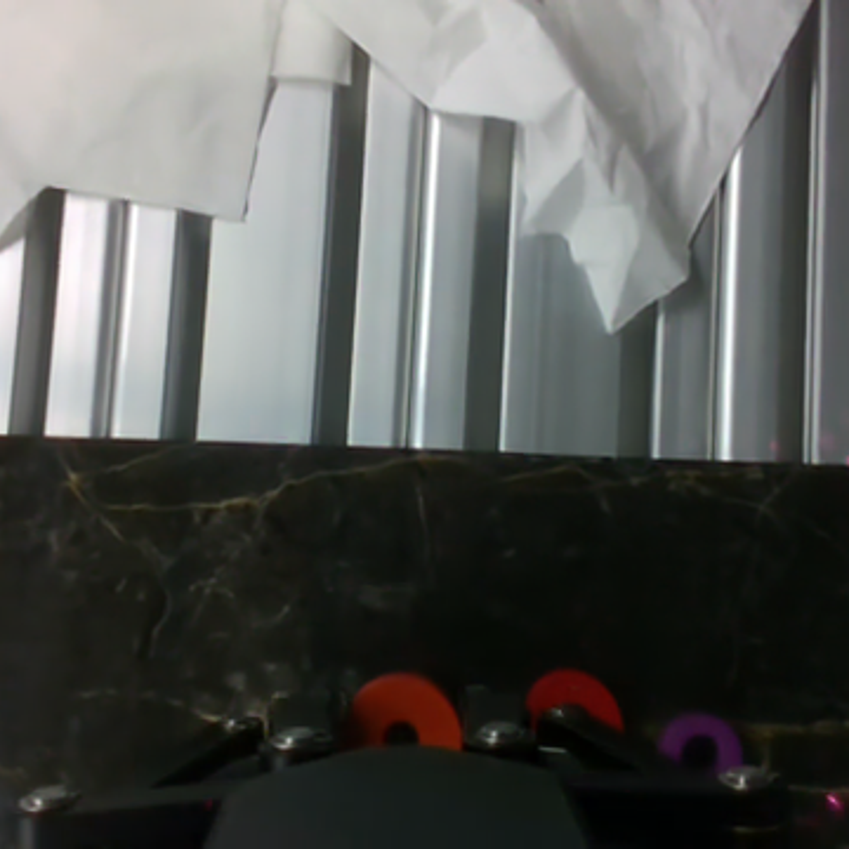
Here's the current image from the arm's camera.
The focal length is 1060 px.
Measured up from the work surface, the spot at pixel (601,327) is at 0.0 inches.
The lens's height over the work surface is 10.8 inches.
